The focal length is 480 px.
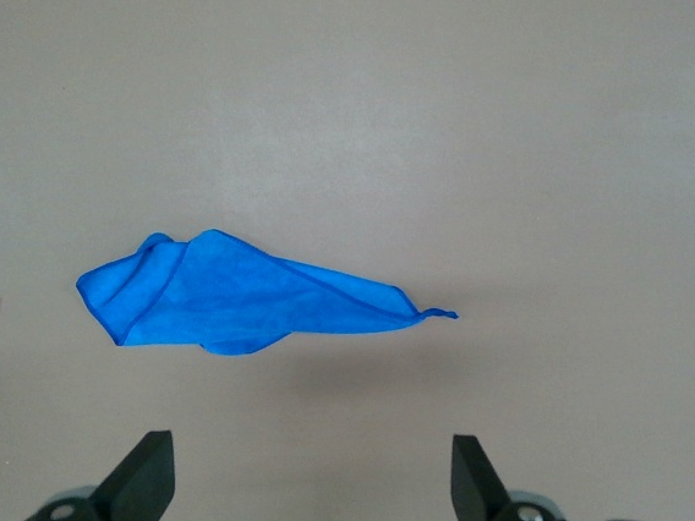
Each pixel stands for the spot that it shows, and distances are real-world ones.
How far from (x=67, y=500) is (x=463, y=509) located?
0.101 metres

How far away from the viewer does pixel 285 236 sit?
1.774 ft

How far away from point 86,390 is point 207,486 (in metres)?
0.183

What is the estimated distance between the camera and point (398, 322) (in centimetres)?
54.4

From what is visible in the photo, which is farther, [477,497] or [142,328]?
[142,328]

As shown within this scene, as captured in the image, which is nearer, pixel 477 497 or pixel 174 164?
pixel 477 497

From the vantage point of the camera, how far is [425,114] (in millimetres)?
531

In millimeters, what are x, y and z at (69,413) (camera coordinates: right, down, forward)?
(-330, 182, 552)

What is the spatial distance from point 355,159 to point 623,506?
0.534 metres

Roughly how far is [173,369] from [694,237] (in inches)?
24.73

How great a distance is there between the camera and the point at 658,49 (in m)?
0.529

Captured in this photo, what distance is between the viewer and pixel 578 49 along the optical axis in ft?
1.733

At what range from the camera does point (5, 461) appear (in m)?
0.555

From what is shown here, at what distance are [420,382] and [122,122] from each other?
449 millimetres

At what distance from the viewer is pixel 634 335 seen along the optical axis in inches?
21.83

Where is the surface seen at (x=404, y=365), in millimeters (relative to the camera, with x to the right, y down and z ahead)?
(67, 123, 553)

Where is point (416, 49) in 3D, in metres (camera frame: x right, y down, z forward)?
(0.076, -0.233, 0.525)

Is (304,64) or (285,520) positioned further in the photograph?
(285,520)

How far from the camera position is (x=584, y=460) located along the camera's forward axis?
0.564 metres

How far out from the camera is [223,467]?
55.9cm

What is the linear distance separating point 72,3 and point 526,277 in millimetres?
588
